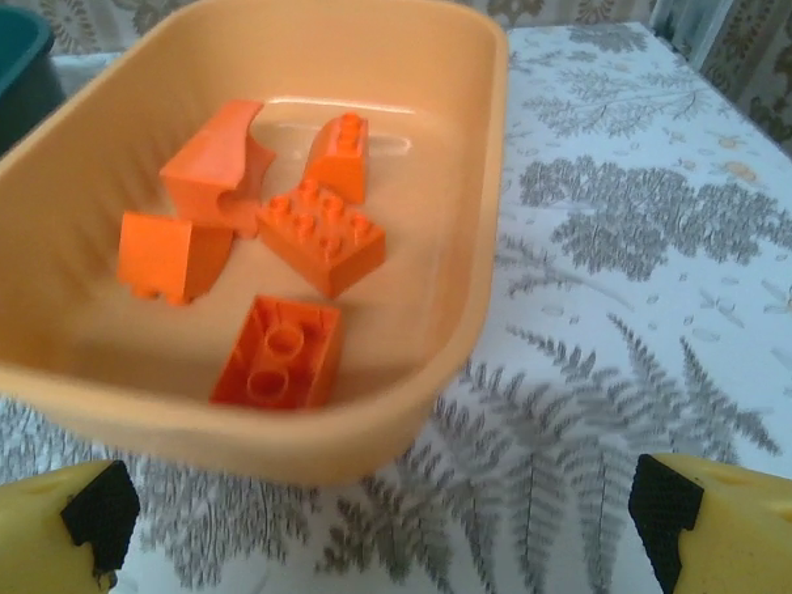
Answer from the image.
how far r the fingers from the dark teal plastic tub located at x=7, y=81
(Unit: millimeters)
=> The distance separating the dark teal plastic tub located at x=7, y=81 from the fingertips is 223 mm.
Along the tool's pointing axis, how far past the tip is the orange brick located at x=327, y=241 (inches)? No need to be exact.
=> Ignoring sideways offset, the orange brick located at x=327, y=241 is ahead of the fingertips along the approach axis by 5 in.
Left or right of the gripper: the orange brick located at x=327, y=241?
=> From the hand's current position, the orange brick located at x=327, y=241 is to the left.
